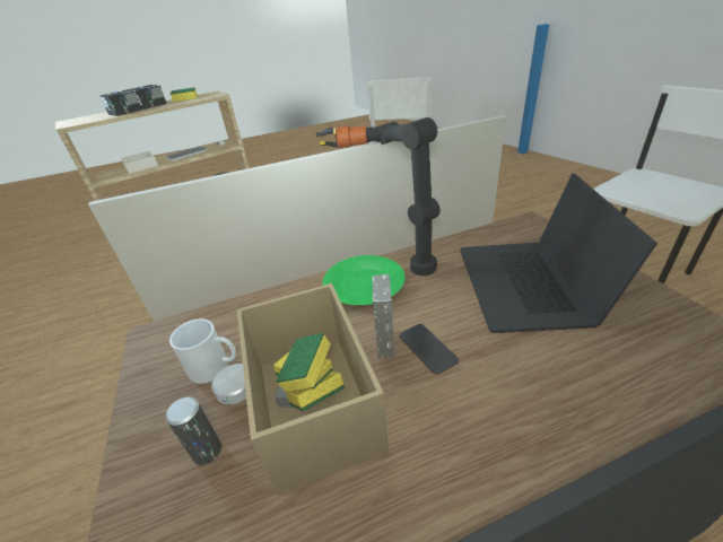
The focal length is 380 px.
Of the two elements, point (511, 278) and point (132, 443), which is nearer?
point (132, 443)

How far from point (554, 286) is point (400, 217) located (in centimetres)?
60.4

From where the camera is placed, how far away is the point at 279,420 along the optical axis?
0.739m

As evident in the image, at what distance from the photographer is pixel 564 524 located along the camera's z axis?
0.426 m

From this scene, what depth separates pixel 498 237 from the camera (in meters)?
1.207

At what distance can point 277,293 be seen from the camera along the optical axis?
3.528 ft

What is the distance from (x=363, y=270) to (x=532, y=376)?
53.6 cm

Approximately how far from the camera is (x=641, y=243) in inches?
29.85

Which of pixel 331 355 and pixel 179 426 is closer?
pixel 179 426

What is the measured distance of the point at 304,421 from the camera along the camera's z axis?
21.50 inches

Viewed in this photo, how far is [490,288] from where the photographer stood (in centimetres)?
99.0

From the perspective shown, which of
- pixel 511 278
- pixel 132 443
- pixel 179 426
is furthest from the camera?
pixel 511 278

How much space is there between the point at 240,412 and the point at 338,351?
0.242 metres

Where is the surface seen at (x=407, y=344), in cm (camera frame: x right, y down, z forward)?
(10.5, 17.0, 86.6)

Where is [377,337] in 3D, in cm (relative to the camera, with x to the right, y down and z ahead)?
(3.5, 14.1, 80.8)

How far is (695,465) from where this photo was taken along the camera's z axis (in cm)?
52.0

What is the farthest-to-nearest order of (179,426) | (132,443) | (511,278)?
(511,278) → (132,443) → (179,426)

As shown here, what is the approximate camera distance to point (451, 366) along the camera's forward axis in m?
0.807

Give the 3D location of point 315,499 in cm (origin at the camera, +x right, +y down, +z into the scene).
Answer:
(-7.5, 37.4, 61.8)

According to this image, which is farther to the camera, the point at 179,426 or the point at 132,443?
the point at 132,443

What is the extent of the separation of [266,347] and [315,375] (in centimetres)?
21.1

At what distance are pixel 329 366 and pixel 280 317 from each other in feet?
0.525

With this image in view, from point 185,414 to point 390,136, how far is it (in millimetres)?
875
